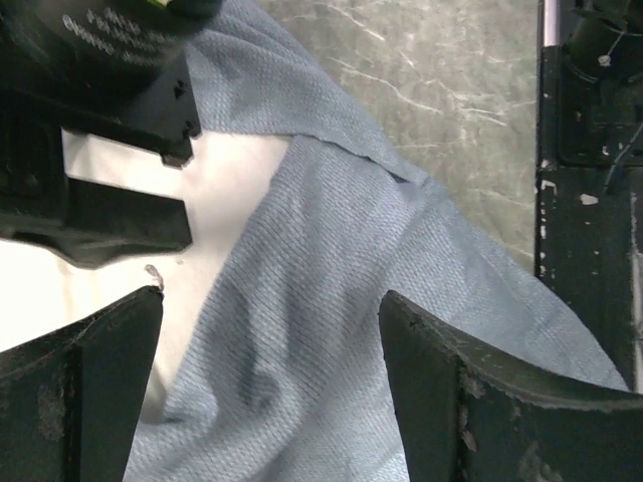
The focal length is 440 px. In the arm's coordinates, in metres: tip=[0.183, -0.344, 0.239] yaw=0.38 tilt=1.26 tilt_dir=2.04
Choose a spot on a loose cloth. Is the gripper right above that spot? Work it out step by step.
Loose cloth: at (303, 301)
Going straight down, the gripper lands at: (308, 326)
Gap right in the image ≈ -0.001 m
Gap up in the image ≈ 0.011 m
Image right, in the arm's axes = (cos(yaw), sin(yaw)) = (cos(0.38), sin(0.38)) = (0.929, 0.371)
Image up, in the arm's axes = (-sin(yaw), cos(yaw)) = (-0.371, 0.929)
Move = gap right × image right + gap up × image up = -0.001 × (0.929, 0.371) + 0.011 × (-0.371, 0.929) = (-0.005, 0.010) m
New position = tip + move = (0.183, -0.344) + (-0.005, 0.010) = (0.178, -0.334) m
Distance to move = √((-0.005)² + 0.010²) = 0.011 m
Lined up (within 0.02 m)? 0.011 < 0.02, so yes
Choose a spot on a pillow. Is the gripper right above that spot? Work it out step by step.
Pillow: at (42, 291)
Going straight down, the gripper lands at: (308, 326)
Gap right in the image ≈ -0.128 m
Gap up in the image ≈ 0.016 m
Image right, in the arm's axes = (cos(yaw), sin(yaw)) = (cos(0.38), sin(0.38)) = (0.929, 0.371)
Image up, in the arm's axes = (-sin(yaw), cos(yaw)) = (-0.371, 0.929)
Move = gap right × image right + gap up × image up = -0.128 × (0.929, 0.371) + 0.016 × (-0.371, 0.929) = (-0.125, -0.033) m
New position = tip + move = (0.183, -0.344) + (-0.125, -0.033) = (0.058, -0.377) m
Distance to move = √((-0.125)² + (-0.033)²) = 0.129 m
Lined up (within 0.02 m)? 0.129 ≥ 0.02, so no
